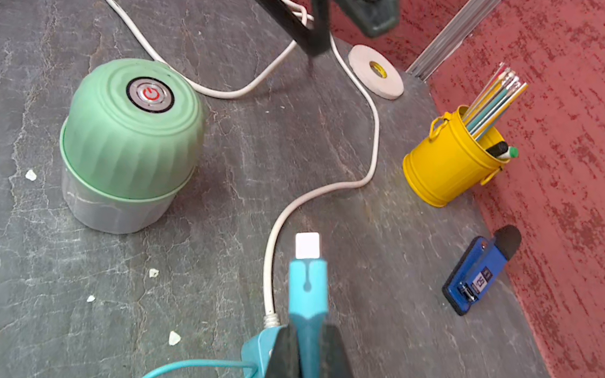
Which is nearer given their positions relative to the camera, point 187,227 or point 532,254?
point 187,227

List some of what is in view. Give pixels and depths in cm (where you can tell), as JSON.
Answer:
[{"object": "white cord", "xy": [376, 142]}, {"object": "meat grinder", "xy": [132, 131], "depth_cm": 21.6}, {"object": "teal charging plug", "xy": [308, 278], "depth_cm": 10.1}]

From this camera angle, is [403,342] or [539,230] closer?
[403,342]

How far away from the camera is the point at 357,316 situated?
1.224ft

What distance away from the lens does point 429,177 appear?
512 millimetres

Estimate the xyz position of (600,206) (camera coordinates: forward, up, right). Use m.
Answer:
(0.475, -0.021, 0.398)

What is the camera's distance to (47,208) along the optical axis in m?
0.278

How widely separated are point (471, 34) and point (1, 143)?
78.4cm

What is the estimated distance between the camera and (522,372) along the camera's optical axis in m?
0.455

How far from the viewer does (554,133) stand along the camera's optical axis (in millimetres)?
541

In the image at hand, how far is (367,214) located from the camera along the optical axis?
1.496ft

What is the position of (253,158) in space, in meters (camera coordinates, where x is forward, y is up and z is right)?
(0.406, 0.034, -0.054)

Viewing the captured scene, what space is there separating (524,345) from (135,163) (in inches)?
20.01

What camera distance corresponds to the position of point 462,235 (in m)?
0.541

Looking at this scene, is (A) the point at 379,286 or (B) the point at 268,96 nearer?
(A) the point at 379,286

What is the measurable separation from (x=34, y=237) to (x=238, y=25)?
14.88 inches

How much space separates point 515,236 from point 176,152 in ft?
1.519

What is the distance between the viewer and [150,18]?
43.4 cm
